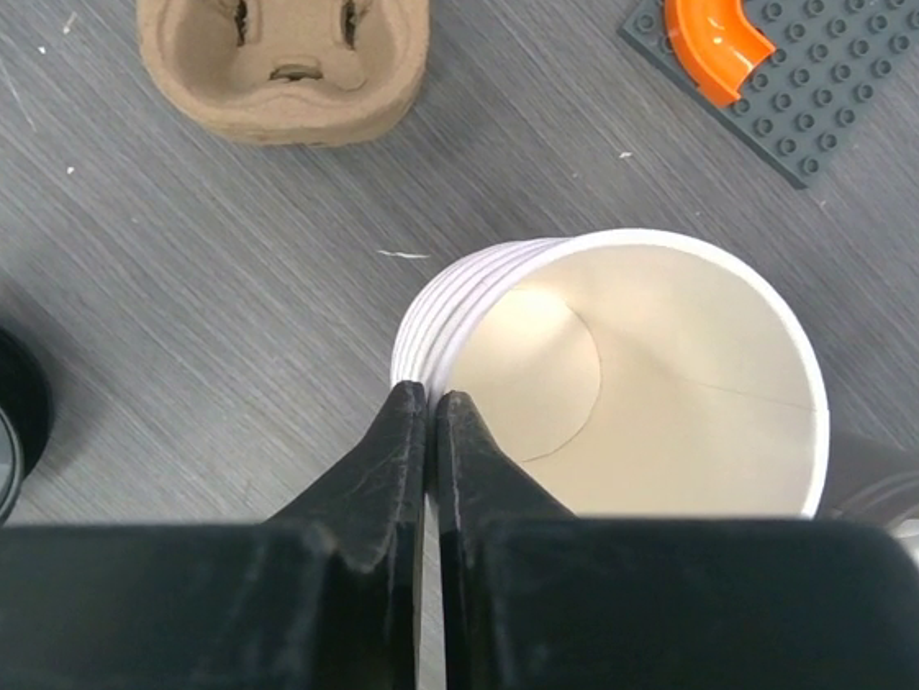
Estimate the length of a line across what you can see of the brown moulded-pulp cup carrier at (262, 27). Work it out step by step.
Actual size ≈ 10.5 cm
Opposite edges: (140, 27), (428, 27)
Size in the image = 428 - 140 = 288 px
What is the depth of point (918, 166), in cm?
38.0
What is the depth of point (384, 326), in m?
0.350
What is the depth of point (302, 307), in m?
0.345
